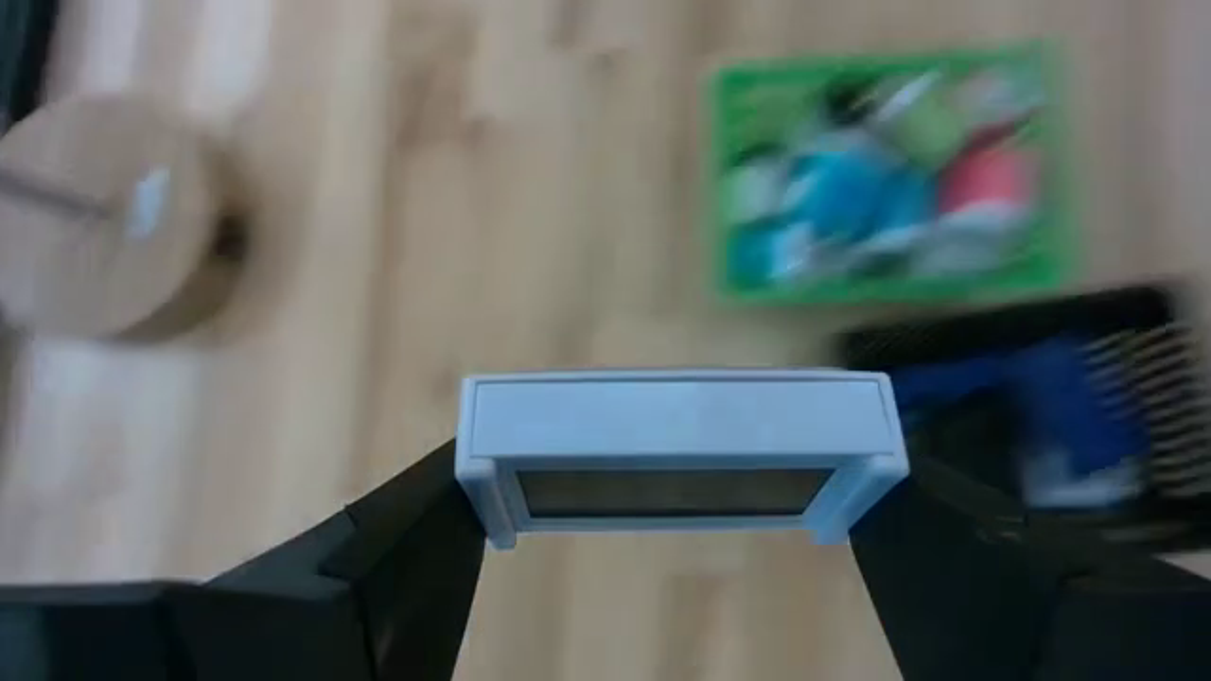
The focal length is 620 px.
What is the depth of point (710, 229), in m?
0.33
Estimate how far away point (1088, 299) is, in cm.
26.2
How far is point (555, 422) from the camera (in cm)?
8.1
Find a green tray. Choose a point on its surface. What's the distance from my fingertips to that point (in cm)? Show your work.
Where the fingertips would meet: at (667, 454), depth: about 11.0 cm
Green tray: at (759, 91), depth: about 28.9 cm
Forward = object depth - fingertip depth = 28.9 - 11.0 = 17.9 cm
Right of the fingertips: about 6.0 cm
Down from the fingertips: about -14.0 cm
Straight-line distance = sqrt(forward^2 + right^2 + down^2) = sqrt(17.9^2 + 6.0^2 + (-14.0)^2) = 23.5 cm
